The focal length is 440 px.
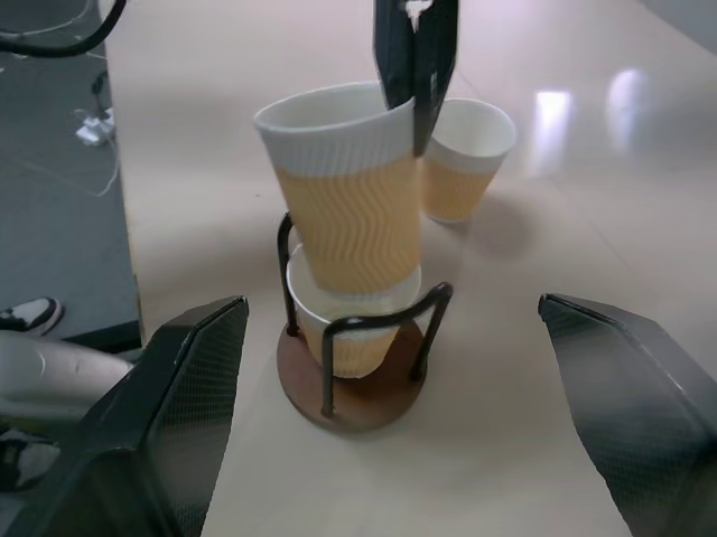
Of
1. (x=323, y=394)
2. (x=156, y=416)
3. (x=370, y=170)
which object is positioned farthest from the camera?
(x=323, y=394)

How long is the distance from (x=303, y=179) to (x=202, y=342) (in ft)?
0.338

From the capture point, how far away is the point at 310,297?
23.1 cm

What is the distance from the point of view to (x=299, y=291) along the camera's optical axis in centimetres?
23.4

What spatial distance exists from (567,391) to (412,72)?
0.129 metres

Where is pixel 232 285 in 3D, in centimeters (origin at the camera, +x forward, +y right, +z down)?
(33.3, -9.1, 1.3)

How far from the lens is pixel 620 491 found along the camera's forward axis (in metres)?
0.074

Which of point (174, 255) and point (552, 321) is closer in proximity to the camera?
point (552, 321)

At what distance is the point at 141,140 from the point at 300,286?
28.8 cm

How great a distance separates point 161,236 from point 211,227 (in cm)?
3.9

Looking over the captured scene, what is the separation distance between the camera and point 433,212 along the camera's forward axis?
38.9cm

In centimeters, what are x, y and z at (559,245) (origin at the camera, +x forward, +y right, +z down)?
(37.9, 17.8, -2.0)

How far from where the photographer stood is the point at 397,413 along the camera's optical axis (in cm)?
28.2

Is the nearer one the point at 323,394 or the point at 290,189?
the point at 290,189

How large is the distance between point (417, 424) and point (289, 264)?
0.134 meters

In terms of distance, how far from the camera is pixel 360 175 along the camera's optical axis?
16.4 centimetres

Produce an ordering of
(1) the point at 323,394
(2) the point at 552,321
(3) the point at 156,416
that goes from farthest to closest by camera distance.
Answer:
(1) the point at 323,394
(2) the point at 552,321
(3) the point at 156,416

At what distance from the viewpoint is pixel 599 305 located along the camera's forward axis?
86 millimetres

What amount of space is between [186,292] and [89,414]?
0.914 feet

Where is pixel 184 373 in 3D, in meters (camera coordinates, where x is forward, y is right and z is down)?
(0.068, -0.026, 0.016)

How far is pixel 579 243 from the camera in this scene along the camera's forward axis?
38.2 centimetres

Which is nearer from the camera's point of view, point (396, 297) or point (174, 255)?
point (396, 297)

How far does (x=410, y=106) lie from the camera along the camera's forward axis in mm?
165
